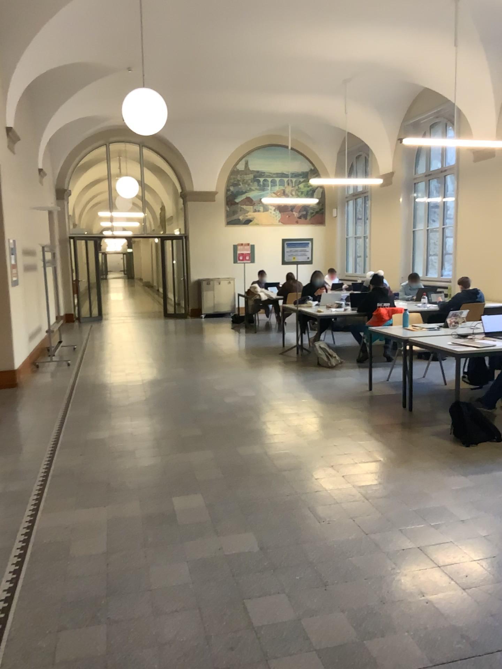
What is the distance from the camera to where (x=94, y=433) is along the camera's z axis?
15.8 ft

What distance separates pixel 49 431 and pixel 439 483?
323cm

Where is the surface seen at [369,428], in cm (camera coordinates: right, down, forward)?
(104, 89, 489)

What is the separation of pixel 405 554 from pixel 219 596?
992mm

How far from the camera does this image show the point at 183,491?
12.1 feet

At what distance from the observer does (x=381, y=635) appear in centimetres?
227

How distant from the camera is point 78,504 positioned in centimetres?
351

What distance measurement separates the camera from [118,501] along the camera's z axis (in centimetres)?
354

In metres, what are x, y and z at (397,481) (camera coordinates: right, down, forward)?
(1.00, 1.04, 3.79)

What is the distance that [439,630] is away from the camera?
90.5 inches

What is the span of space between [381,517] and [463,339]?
214 cm

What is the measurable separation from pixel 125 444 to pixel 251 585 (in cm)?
223

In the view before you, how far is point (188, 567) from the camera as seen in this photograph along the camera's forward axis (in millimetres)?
2779

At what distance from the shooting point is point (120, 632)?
90.8 inches

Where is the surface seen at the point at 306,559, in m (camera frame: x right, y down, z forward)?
(0.28, 1.17, 2.82)

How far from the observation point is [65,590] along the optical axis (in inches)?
103
